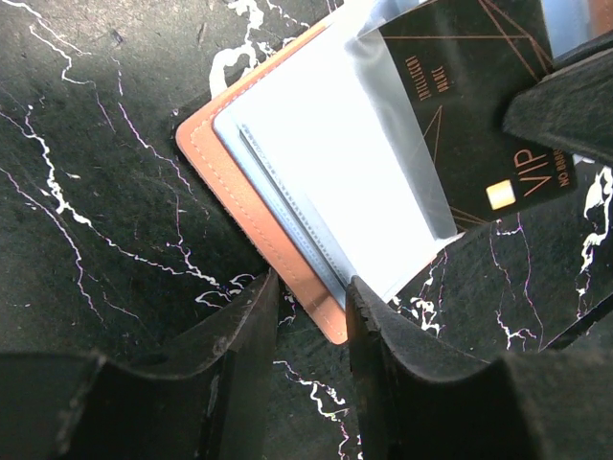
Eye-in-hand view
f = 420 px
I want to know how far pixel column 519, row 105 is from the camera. about 5.0 inches
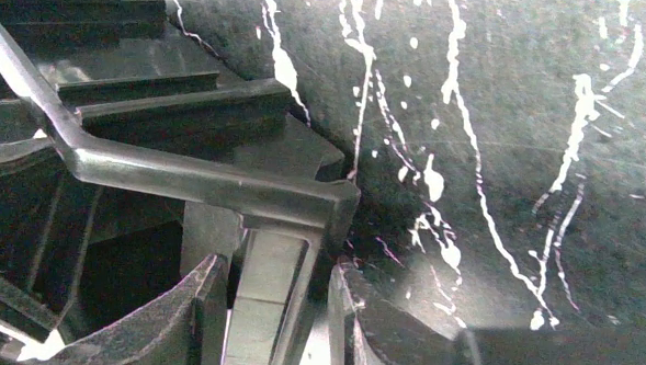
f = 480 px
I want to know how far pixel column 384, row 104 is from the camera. about 5.8 inches
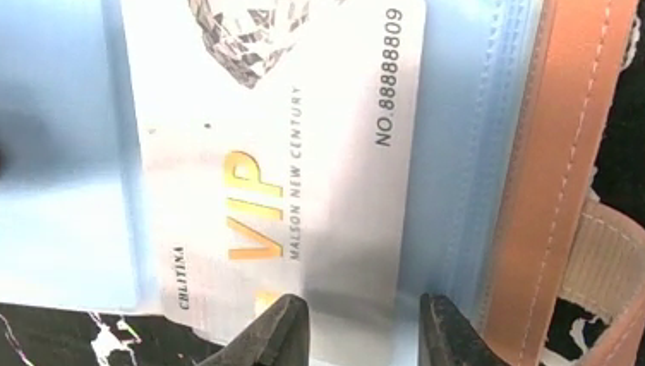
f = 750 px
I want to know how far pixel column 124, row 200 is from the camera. about 6.2 inches
